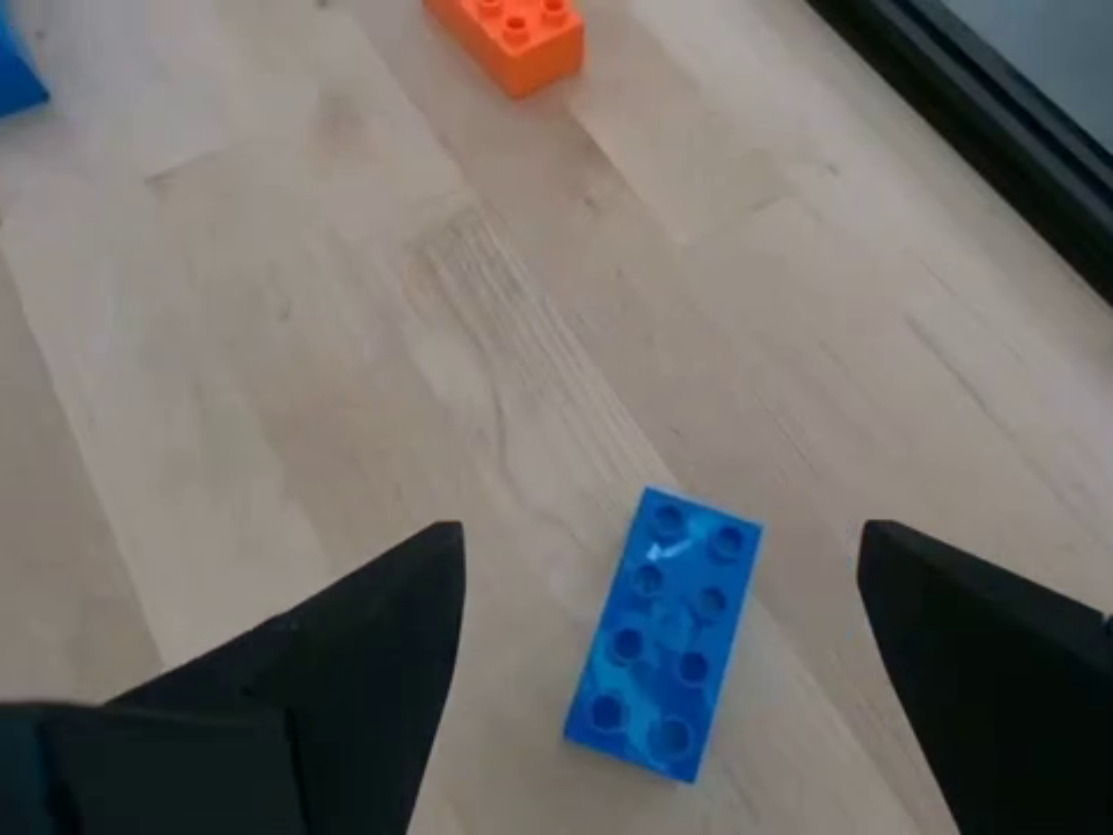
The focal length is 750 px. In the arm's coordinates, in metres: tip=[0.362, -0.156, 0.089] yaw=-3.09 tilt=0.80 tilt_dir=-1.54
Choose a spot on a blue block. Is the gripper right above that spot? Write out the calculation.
Blue block: pixel (662, 627)
Spot straight below the gripper: (627, 636)
Gap right in the image ~ 0.008 m
Gap up in the image ~ 0.003 m
Image right, in the arm's axes = (cos(yaw), sin(yaw)) = (cos(-3.09), sin(-3.09)) = (-0.999, -0.052)
Image up, in the arm's axes = (-sin(yaw), cos(yaw)) = (0.052, -0.999)
Move = gap right * image right + gap up * image up = 0.008 * (-0.999, -0.052) + 0.003 * (0.052, -0.999) = (-0.008, -0.003) m
New position = tip + move = (0.362, -0.156) + (-0.008, -0.003) = (0.354, -0.159) m
Distance to move = sqrt((-0.008)**2 + (-0.003)**2) = 0.009 m
Lined up (within 0.02 m)? 0.009 < 0.02, so yes
